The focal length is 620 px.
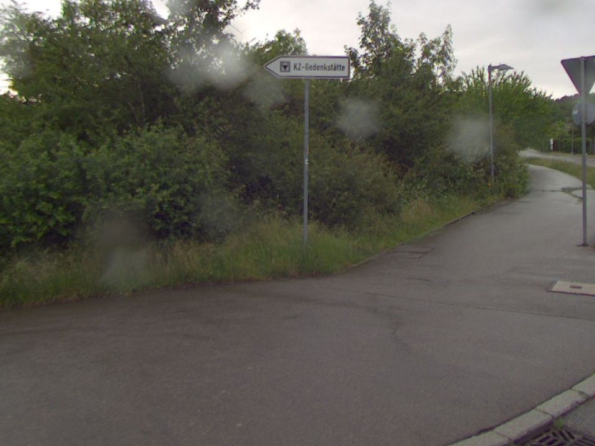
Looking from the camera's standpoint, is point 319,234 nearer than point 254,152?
Yes

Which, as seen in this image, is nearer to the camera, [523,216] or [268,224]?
[268,224]

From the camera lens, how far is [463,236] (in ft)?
41.5

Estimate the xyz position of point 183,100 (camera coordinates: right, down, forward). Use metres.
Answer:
(-2.35, -2.43, 12.45)

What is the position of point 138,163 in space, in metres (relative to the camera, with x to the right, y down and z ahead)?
(-2.53, -0.92, 9.74)

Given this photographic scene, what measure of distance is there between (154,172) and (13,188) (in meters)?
2.22

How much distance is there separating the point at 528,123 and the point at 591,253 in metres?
33.2

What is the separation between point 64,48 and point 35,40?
141cm

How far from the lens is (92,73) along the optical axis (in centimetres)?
1197

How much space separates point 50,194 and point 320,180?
470cm

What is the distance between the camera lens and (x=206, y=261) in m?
9.47

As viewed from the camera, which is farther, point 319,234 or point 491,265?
point 319,234

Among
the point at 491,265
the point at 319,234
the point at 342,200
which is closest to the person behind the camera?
the point at 491,265

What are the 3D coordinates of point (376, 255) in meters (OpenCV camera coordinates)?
(1.39, 0.54, 11.04)

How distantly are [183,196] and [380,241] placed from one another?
389cm

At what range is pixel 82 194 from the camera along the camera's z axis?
10044 mm

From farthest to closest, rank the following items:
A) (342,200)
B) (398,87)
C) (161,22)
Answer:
(398,87)
(161,22)
(342,200)

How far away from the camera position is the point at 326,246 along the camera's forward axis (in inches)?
400

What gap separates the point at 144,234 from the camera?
9.96m

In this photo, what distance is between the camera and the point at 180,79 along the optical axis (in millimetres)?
13136

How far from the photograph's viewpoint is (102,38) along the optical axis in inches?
541

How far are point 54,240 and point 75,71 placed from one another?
4520mm

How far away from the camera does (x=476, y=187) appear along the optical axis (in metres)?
20.7
